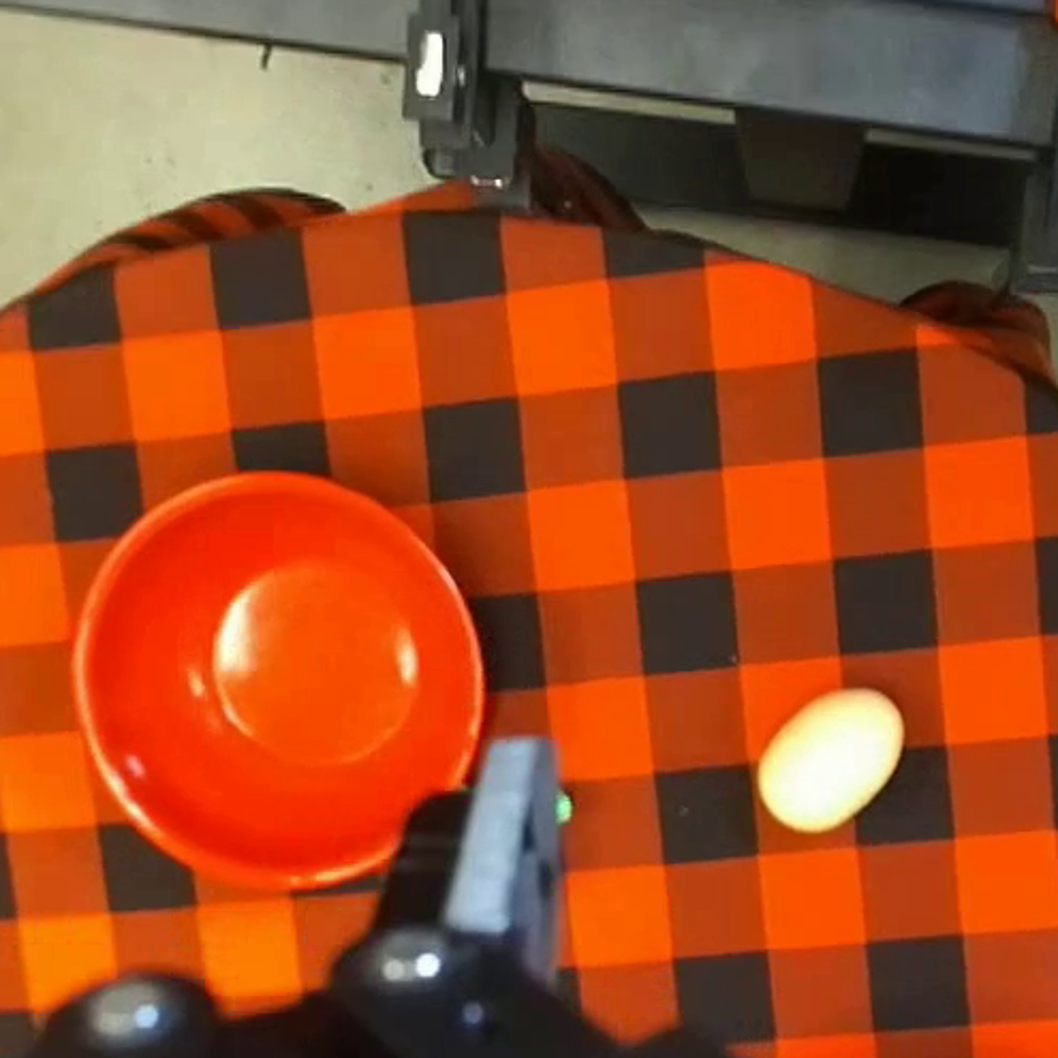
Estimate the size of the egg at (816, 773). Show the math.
Physical size: about 6.6 cm
Edge pixels: (772, 817), (889, 701)
Apparent size = sqrt((889 - 772)^2 + (817 - 701)^2) = 165 px
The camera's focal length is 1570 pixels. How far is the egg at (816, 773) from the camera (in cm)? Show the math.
Depth = focal length * physical size / apparent size = 1570 * 6.6 / 165 = 62.8 cm
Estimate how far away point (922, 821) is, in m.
0.653
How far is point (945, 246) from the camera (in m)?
1.306
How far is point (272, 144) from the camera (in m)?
1.418
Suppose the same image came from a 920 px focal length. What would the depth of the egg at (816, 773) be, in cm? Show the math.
Depth = focal length * physical size / apparent size = 920 * 6.6 / 165 = 36.8 cm
